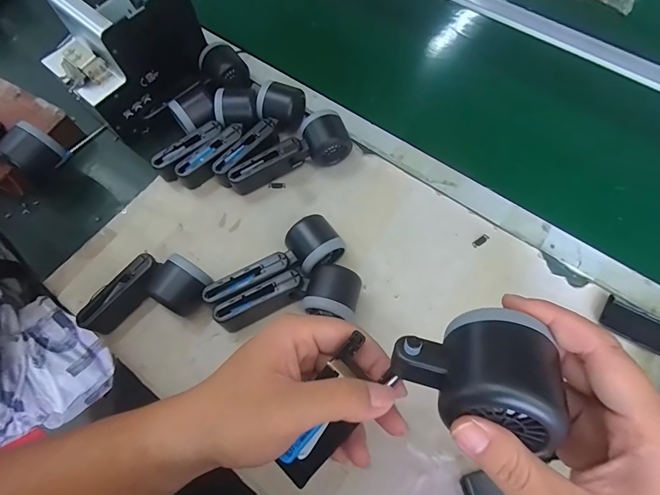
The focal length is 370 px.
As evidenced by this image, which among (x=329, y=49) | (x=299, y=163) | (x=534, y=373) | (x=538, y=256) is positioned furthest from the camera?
(x=329, y=49)

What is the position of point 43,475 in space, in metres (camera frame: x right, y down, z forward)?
(-0.184, 0.146, 0.235)

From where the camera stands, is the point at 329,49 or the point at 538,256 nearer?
the point at 538,256

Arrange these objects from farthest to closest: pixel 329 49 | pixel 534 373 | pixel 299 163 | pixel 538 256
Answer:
pixel 329 49 → pixel 299 163 → pixel 538 256 → pixel 534 373

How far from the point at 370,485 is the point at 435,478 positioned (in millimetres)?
65

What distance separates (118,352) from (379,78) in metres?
0.787

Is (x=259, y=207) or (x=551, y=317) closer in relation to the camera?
(x=551, y=317)

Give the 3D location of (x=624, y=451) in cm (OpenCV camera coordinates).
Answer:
(13.1, 9.0, 16.5)

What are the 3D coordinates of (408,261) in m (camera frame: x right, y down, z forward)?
(0.099, 0.018, 0.462)

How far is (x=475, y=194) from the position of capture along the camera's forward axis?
492 mm

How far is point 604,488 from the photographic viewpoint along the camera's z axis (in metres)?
0.163

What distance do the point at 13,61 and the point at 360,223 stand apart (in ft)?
2.532

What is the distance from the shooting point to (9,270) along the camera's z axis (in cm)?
62.3

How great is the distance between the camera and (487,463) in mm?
169

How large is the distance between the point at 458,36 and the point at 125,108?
60.5 centimetres

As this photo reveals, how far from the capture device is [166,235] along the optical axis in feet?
1.571

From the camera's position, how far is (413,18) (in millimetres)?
767

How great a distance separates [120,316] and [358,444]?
33.4 cm

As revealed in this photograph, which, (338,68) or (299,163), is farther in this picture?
(338,68)

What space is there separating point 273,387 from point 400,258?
294mm

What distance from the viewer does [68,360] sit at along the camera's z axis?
58.3cm

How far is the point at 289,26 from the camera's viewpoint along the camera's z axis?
0.921 meters

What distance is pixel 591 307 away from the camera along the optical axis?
422mm
